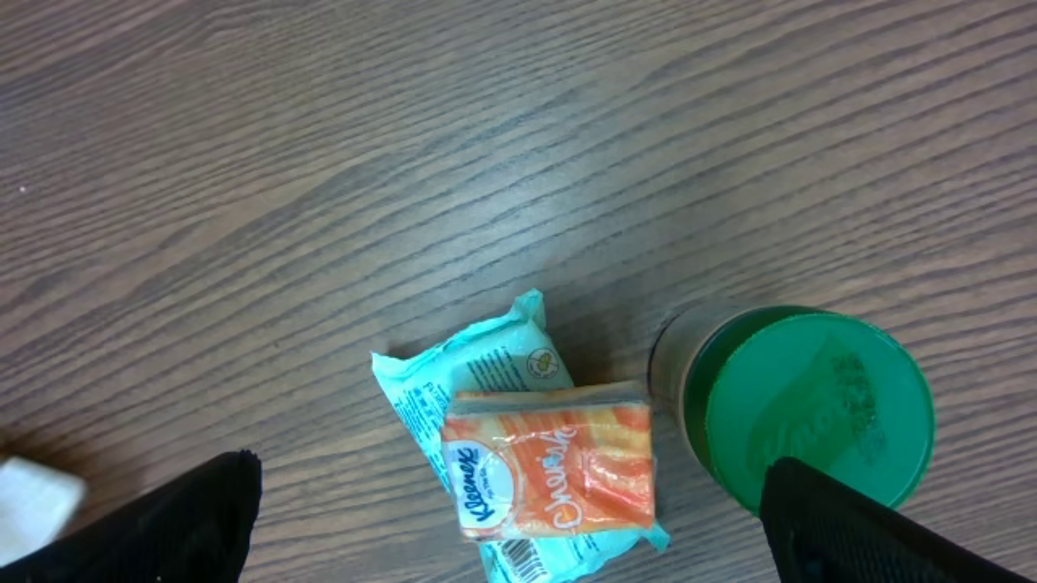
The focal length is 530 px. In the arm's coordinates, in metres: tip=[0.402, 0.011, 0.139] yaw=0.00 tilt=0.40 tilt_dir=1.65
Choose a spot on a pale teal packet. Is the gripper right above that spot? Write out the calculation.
Pale teal packet: at (498, 357)
Going straight down, the gripper lands at: (525, 370)
Offset right in the picture ≈ -0.011 m
Offset up in the picture ≈ 0.005 m
Picture right, in the arm's axes = (cos(yaw), sin(yaw)) = (cos(0.00), sin(0.00)) = (1.000, 0.000)
Picture up, in the arm's axes = (-sin(yaw), cos(yaw)) = (0.000, 1.000)
Move = offset right * picture right + offset up * picture up = -0.011 * (1.000, 0.000) + 0.005 * (0.000, 1.000) = (-0.011, 0.005) m
Target = tip + move = (0.402, 0.011) + (-0.011, 0.005) = (0.391, 0.016) m
Length of the move = sqrt((-0.011)^2 + 0.005^2) = 0.012 m
Lined up (within 0.02 m)? 0.012 < 0.02, so yes
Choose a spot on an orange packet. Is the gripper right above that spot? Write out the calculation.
Orange packet: at (545, 451)
Going straight down, the gripper lands at: (525, 370)
Offset right in the picture ≈ 0.007 m
Offset up in the picture ≈ -0.025 m
Picture right, in the arm's axes = (cos(yaw), sin(yaw)) = (cos(0.00), sin(0.00)) = (1.000, 0.000)
Picture up, in the arm's axes = (-sin(yaw), cos(yaw)) = (0.000, 1.000)
Move = offset right * picture right + offset up * picture up = 0.007 * (1.000, 0.000) + (-0.025) * (0.000, 1.000) = (0.007, -0.025) m
Target = tip + move = (0.402, 0.011) + (0.007, -0.025) = (0.409, -0.014) m
Length of the move = sqrt(0.007^2 + (-0.025)^2) = 0.026 m
Lined up (within 0.02 m)? 0.026 >= 0.02, so no
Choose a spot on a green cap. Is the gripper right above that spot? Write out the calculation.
Green cap: at (819, 395)
Going straight down, the gripper lands at: (525, 370)
Offset right in the picture ≈ 0.086 m
Offset up in the picture ≈ 0.003 m
Picture right, in the arm's axes = (cos(yaw), sin(yaw)) = (cos(0.00), sin(0.00)) = (1.000, 0.000)
Picture up, in the arm's axes = (-sin(yaw), cos(yaw)) = (0.000, 1.000)
Move = offset right * picture right + offset up * picture up = 0.086 * (1.000, 0.000) + 0.003 * (0.000, 1.000) = (0.086, 0.003) m
Target = tip + move = (0.402, 0.011) + (0.086, 0.003) = (0.488, 0.014) m
Length of the move = sqrt(0.086^2 + 0.003^2) = 0.086 m
Lined up (within 0.02 m)? 0.086 >= 0.02, so no
